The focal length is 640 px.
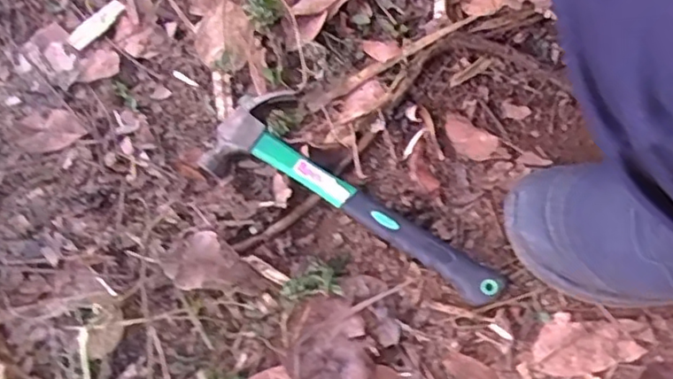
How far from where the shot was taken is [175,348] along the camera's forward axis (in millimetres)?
507

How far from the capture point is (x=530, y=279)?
51.4cm

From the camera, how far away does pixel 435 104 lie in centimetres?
54.7

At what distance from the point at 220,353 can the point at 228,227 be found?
0.332 feet

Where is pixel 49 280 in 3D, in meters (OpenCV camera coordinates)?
(-0.229, 0.072, 0.508)

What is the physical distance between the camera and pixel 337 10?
55.4cm

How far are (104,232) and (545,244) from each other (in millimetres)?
345

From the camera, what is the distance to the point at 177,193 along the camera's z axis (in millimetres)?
526

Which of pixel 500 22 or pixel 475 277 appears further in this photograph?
pixel 500 22

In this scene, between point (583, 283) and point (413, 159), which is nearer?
point (583, 283)

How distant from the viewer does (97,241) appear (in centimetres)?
51.1

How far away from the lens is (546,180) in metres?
0.49

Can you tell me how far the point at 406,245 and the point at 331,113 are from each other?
12.7 cm

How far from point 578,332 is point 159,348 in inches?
12.89

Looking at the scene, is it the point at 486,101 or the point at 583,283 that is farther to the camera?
the point at 486,101

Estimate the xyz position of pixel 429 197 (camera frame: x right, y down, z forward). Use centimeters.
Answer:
(7.7, 0.7, 52.9)

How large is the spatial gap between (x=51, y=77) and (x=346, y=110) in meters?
0.26

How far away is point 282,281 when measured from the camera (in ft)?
1.70

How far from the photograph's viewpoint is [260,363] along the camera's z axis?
1.649ft

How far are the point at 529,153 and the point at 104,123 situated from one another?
36.1cm

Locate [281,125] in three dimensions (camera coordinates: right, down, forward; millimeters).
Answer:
(-46, -53, 529)
